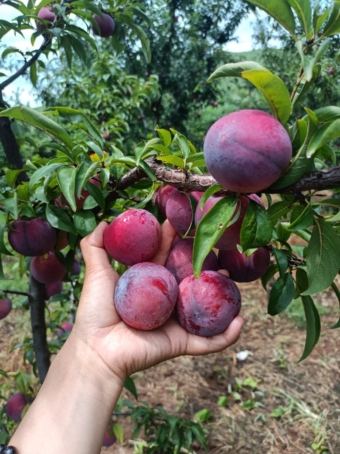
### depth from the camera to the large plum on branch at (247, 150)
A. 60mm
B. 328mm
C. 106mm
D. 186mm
B

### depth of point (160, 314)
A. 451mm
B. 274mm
A

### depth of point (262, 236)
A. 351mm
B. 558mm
A

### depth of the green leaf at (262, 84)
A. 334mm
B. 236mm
A

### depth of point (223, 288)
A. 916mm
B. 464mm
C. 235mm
B

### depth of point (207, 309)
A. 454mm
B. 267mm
A

